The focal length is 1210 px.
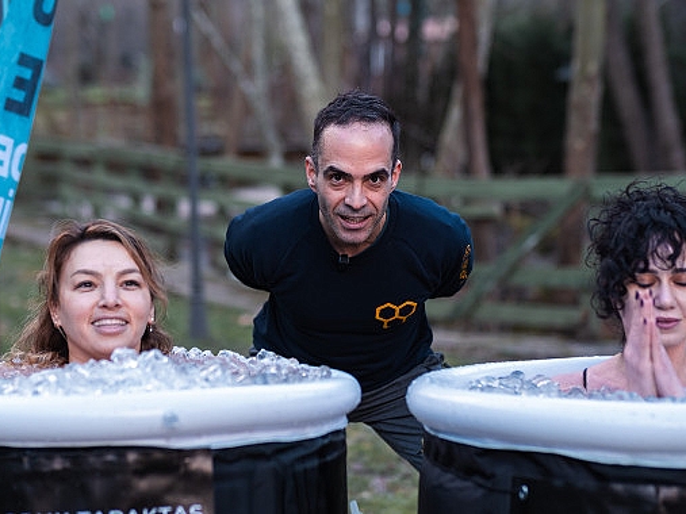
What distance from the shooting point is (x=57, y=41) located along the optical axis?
113 feet

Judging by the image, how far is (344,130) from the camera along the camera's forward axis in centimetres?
349

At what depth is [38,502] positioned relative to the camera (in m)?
2.54

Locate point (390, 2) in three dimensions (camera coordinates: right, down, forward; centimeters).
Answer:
(51, -273, 1294)

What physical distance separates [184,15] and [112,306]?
637 centimetres

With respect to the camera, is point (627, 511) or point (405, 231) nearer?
point (627, 511)

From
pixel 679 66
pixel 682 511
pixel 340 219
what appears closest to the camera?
pixel 682 511

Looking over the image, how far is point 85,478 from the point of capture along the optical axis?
2.54 meters

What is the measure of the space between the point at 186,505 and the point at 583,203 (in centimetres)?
726

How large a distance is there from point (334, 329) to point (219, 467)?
4.17 feet

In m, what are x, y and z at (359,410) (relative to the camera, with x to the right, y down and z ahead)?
(0.05, 0.51, 4.05)

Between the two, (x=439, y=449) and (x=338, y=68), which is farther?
(x=338, y=68)

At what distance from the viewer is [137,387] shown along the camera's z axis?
2.59 meters

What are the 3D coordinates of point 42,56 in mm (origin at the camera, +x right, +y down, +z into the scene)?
(-1008, -674, 4049)

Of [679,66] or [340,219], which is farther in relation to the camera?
[679,66]

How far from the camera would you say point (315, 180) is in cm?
365

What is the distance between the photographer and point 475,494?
2610 millimetres

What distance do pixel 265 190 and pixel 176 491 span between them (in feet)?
56.5

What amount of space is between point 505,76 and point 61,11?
930 centimetres

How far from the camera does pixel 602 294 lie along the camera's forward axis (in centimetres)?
292

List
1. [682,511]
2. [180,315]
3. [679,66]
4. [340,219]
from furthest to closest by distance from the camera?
[679,66] > [180,315] > [340,219] > [682,511]

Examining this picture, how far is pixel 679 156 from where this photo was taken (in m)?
12.3

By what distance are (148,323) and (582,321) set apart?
6.65 meters
